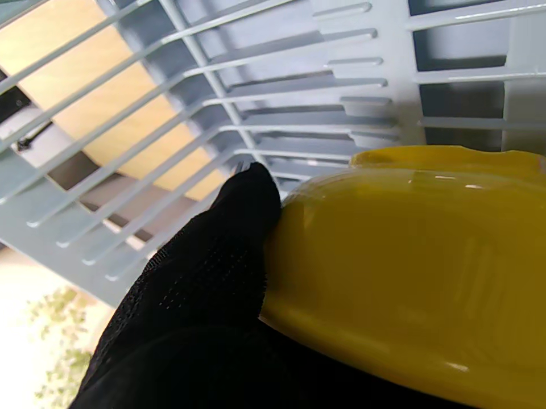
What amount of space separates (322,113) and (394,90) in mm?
51

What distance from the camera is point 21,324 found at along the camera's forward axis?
1.818 ft

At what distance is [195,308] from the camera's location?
6.5cm

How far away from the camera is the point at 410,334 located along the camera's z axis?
6.9cm

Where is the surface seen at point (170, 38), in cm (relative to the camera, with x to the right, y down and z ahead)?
(-5.8, -9.5, 18.2)

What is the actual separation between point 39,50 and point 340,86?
1.766ft

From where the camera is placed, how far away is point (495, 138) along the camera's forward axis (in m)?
0.124

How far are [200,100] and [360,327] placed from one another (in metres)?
0.182

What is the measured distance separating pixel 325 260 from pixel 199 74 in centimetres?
16.5

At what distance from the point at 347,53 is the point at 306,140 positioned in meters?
0.070

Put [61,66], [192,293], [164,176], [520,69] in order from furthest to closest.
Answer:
1. [164,176]
2. [61,66]
3. [520,69]
4. [192,293]

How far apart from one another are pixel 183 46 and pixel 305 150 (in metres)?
0.097

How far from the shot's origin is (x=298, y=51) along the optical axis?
0.515ft

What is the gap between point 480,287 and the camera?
66mm

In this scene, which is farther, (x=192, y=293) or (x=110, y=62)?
(x=110, y=62)

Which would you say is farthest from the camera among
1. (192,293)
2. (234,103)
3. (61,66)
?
(61,66)

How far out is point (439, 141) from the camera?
142mm

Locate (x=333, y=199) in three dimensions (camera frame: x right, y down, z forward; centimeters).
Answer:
(1.7, -0.1, 8.8)

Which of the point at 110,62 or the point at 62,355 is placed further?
the point at 62,355

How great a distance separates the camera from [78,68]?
17.88 inches

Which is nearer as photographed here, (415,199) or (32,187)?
(415,199)

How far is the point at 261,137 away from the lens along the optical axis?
22.1 centimetres

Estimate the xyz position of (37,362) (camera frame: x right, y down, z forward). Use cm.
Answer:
(-37.5, 25.4, 50.7)
